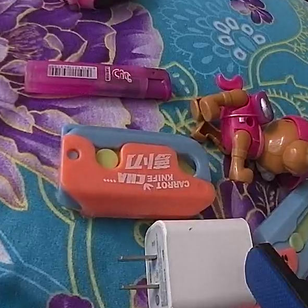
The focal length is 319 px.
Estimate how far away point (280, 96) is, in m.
0.202
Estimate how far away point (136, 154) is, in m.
0.140
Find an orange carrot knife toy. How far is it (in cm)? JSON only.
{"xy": [131, 179], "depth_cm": 13.3}
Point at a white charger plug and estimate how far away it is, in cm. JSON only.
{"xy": [201, 270], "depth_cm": 11.5}
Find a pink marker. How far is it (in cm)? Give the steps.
Pixel: (97, 79)
Edge pixels: (24, 77), (172, 87)
Span in pixels = √((172 - 24)² + (87 - 77)²) = 148 px
Actual span ≈ 8.1 cm
Depth = focal length × actual span / span in pixels = 319 × 8.1 / 148 = 17.5 cm
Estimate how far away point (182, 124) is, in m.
0.176
